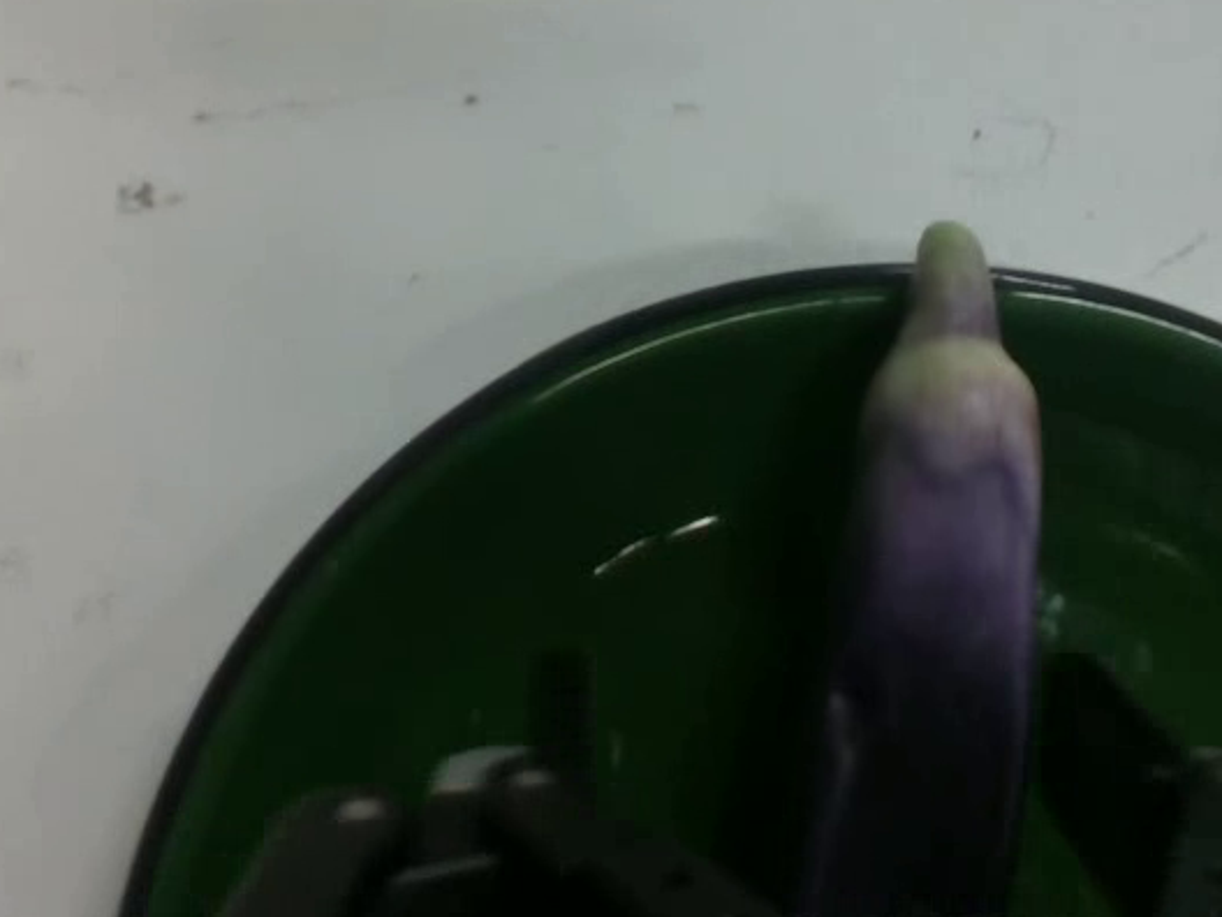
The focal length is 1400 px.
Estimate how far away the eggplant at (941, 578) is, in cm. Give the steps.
Physical span: about 2.6 cm
Edges: (840, 565), (1037, 592)
Apparent span = sqrt((1037 - 840)^2 + (592 - 565)^2) = 199 px
Depth = focal length * physical span / apparent span = 1400 * 2.6 / 199 = 18.3 cm
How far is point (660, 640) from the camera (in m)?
0.218
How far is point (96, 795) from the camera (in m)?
0.214
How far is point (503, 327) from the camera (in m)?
0.237
